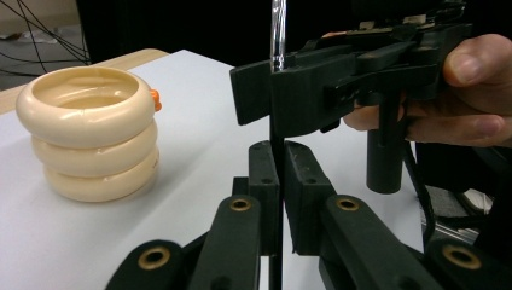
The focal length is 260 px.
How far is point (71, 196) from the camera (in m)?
0.234
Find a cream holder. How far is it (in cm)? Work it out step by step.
Pixel: (98, 100)
Edges: (88, 67), (88, 201)
Apparent span = 201 - 67 = 134 px
Actual span ≈ 12.5 cm
Distance = focal length × actual span / apparent span = 260 × 12.5 / 134 = 24.3 cm
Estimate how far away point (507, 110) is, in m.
0.158
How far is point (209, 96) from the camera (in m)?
0.440
